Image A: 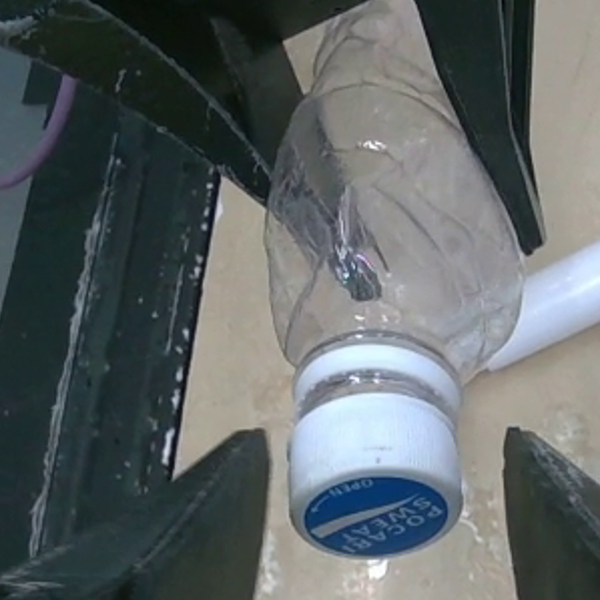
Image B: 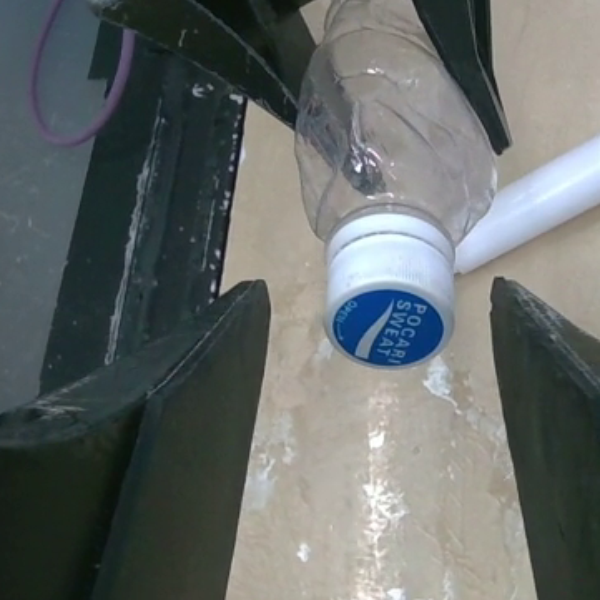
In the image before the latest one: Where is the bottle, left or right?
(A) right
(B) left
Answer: (A) right
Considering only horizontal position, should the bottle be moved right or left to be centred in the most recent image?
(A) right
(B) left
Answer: (B) left
